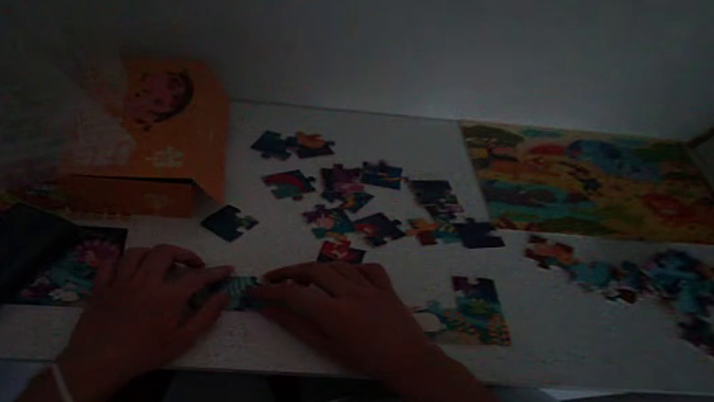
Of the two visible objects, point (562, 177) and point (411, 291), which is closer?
point (411, 291)

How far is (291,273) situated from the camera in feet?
1.178

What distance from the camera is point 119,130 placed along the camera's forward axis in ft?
1.228

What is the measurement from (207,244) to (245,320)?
110mm

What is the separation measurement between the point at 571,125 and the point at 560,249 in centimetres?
27.3

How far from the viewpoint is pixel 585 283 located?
0.509 m

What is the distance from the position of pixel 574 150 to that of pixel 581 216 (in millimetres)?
141

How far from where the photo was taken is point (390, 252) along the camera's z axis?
458 millimetres

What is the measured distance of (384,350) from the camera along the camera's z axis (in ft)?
1.075

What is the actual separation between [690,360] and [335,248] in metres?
0.361

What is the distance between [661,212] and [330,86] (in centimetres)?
43.7

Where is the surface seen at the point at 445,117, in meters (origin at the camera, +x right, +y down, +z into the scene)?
(0.101, -0.129, 0.672)

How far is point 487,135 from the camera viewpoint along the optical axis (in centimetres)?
66.9

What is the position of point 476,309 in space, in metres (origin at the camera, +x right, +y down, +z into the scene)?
(0.114, 0.135, 0.435)

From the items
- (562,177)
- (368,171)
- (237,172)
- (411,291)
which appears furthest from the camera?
(562,177)

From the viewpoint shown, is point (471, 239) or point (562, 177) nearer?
point (471, 239)

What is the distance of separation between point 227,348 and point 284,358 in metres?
0.050

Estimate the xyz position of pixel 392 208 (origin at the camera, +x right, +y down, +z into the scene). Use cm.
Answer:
(3.6, 1.2, 50.9)

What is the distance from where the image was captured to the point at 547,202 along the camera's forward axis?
0.595 m

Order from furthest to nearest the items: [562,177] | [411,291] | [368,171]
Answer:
[562,177] → [368,171] → [411,291]

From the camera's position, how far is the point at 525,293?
1.547 feet

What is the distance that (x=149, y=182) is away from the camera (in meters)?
0.364

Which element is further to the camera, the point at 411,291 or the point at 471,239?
the point at 471,239
